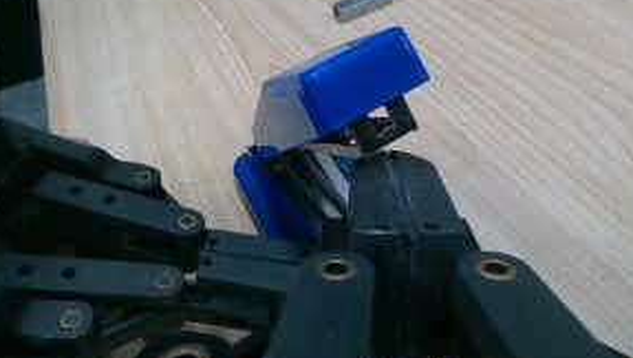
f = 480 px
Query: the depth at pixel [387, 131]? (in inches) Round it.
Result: 4
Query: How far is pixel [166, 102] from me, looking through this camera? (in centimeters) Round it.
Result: 27
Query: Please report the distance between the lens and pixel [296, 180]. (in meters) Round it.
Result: 0.17
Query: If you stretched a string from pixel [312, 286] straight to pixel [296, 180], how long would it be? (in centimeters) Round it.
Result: 11
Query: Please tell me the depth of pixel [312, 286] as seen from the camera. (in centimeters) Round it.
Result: 7
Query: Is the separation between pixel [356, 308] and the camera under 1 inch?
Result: no
